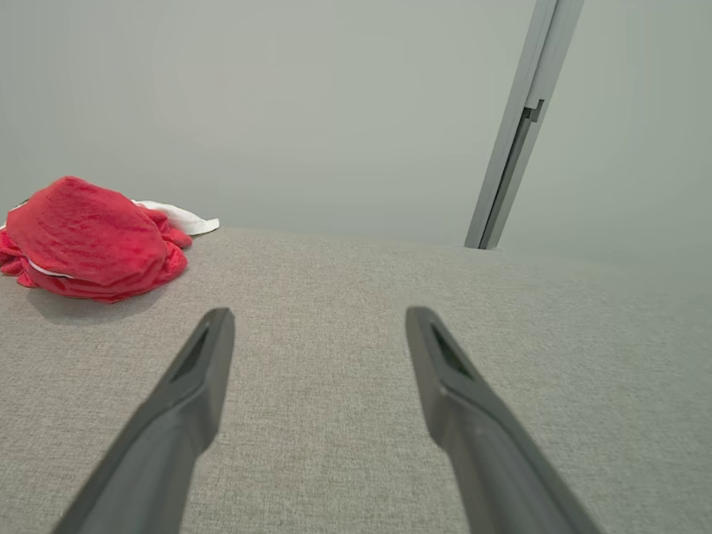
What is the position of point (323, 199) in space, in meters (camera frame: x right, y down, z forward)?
(-0.055, -0.113, 0.743)

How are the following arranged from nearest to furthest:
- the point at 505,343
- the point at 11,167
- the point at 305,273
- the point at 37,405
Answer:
the point at 37,405, the point at 505,343, the point at 305,273, the point at 11,167

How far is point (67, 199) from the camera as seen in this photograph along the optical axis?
0.791 feet

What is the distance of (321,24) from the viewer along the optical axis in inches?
24.03

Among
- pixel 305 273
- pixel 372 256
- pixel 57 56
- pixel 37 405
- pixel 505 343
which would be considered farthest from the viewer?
pixel 57 56

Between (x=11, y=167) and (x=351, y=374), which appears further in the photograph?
(x=11, y=167)

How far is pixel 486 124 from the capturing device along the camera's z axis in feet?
2.295

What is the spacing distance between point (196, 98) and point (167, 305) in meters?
0.451

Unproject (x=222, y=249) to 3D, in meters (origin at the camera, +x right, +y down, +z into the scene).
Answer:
(-0.126, -0.015, 0.408)

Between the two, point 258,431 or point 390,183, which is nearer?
point 258,431

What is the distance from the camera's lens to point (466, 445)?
71 millimetres

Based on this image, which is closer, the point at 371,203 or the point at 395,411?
the point at 395,411

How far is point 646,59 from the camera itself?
66.8 cm

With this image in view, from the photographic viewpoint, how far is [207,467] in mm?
208

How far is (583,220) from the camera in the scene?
2.632 ft

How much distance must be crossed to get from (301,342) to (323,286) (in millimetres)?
78

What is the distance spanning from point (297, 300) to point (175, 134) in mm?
470

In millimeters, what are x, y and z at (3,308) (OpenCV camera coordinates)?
(-251, 30, 293)

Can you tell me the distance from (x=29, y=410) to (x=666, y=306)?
19.80 inches

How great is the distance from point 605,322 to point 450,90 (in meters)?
0.437

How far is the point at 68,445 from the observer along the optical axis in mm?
207

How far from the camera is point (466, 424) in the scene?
2.87 inches

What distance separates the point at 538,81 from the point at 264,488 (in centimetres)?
69.7
